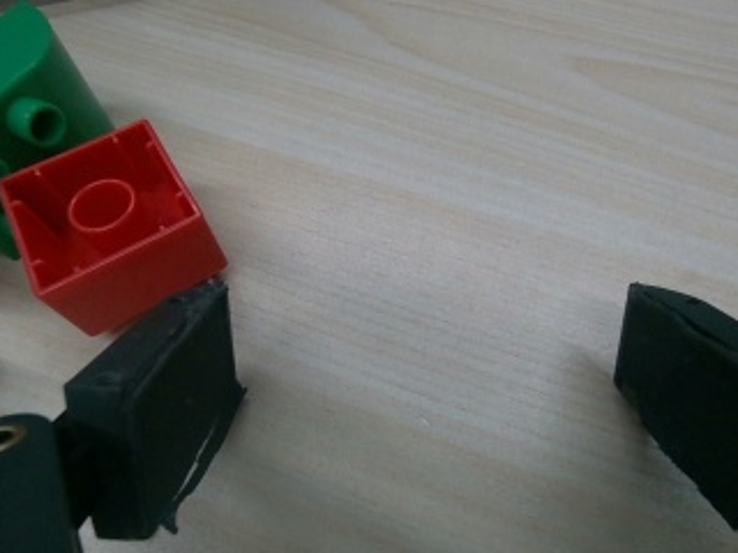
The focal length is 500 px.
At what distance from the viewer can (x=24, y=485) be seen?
0.050 m

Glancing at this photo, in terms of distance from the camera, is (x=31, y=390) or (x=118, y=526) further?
(x=31, y=390)

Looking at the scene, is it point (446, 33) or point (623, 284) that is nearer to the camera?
point (623, 284)

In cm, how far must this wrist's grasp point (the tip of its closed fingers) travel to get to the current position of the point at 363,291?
1.4

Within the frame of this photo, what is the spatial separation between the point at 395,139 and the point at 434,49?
0.040 m

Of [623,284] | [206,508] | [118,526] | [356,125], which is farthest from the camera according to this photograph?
[356,125]

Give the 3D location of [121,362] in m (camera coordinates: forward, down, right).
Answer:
(0.064, 0.011, -0.031)

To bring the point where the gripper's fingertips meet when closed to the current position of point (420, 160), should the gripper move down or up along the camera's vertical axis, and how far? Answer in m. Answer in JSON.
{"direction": "up", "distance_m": 0.037}

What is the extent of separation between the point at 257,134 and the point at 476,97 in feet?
0.207

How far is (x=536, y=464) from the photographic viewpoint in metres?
0.095

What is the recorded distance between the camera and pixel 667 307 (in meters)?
0.073

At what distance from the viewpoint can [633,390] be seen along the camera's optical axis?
9.4cm

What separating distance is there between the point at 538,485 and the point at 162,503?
6.6cm

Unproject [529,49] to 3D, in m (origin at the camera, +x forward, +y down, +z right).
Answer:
(0.154, -0.071, 0.050)

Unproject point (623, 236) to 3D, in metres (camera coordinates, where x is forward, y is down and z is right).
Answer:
(0.119, -0.010, 0.062)

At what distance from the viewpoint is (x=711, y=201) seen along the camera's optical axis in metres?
0.124

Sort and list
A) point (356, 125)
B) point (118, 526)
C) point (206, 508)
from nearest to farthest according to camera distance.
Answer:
1. point (118, 526)
2. point (206, 508)
3. point (356, 125)

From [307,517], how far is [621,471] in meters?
0.060

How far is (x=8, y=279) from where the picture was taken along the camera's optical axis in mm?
118

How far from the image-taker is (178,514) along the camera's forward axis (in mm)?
93

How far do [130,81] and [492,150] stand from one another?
0.109m

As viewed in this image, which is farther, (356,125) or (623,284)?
(356,125)

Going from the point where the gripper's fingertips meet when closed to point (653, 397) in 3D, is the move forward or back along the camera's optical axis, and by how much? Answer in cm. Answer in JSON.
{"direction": "back", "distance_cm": 3.6}

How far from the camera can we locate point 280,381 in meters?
0.104

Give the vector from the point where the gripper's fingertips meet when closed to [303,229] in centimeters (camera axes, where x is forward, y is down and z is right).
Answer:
(1.1, -1.8, -2.8)

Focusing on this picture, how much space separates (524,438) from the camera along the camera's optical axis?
0.097 meters

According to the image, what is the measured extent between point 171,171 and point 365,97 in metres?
0.066
